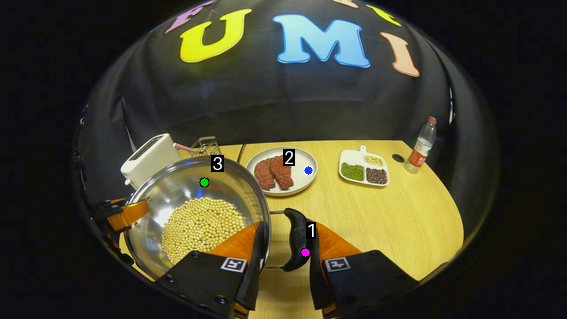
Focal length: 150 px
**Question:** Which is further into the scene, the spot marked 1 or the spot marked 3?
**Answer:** spot marked 3

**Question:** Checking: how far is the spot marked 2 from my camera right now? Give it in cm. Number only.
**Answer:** 41.1

